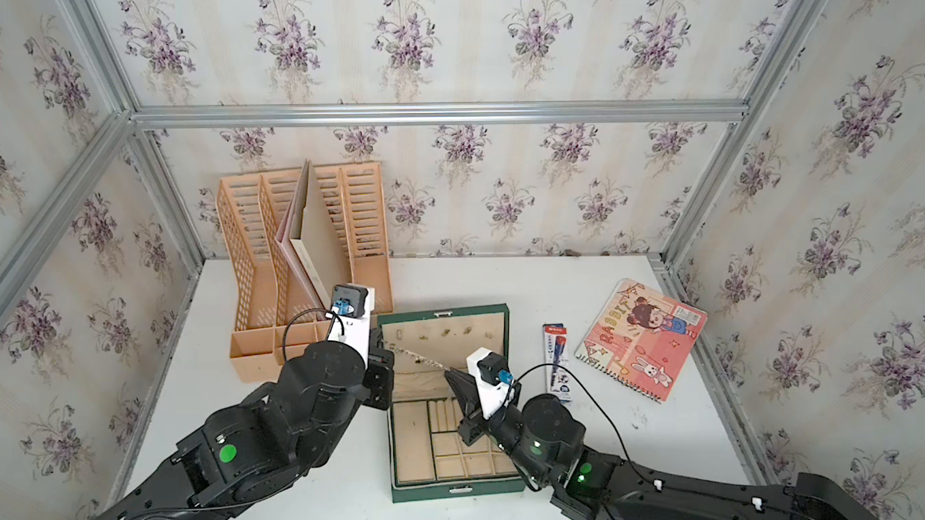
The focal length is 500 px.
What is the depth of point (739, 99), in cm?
96.8
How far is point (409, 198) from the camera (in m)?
1.16
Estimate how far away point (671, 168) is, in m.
1.10
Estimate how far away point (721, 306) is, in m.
1.10
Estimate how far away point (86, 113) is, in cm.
86.0
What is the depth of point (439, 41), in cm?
90.4
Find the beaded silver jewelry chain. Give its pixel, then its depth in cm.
(422, 342), 88.5 cm
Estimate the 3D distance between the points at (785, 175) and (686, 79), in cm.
25.5
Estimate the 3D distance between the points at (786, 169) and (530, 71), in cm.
50.4
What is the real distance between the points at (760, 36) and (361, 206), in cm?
81.1
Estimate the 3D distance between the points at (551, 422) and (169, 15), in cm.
89.7
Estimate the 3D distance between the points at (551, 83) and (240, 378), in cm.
83.8
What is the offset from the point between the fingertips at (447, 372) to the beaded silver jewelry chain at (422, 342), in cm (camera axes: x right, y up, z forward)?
-3.6, 3.4, 13.2
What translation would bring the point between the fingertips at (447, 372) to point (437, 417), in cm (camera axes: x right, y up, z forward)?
-0.9, -10.2, 14.8
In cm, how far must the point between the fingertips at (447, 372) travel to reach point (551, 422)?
20.8
